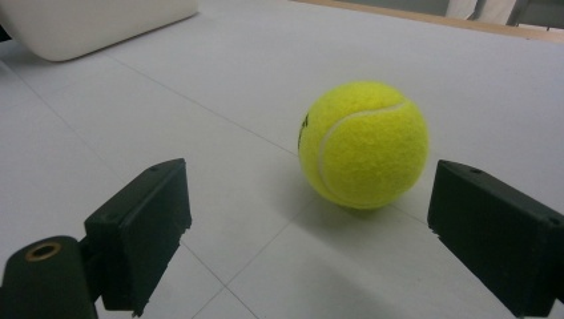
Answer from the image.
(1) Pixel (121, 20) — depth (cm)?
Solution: Looks like 37.1cm.
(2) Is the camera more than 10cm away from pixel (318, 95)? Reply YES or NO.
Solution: YES.
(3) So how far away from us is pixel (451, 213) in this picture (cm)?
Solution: 8.7cm or so.
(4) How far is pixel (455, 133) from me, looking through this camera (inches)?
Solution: It's about 8.2in away.
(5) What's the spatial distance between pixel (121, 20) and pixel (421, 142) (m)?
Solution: They're about 0.399m apart.
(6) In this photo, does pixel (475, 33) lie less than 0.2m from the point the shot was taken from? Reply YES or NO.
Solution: NO.
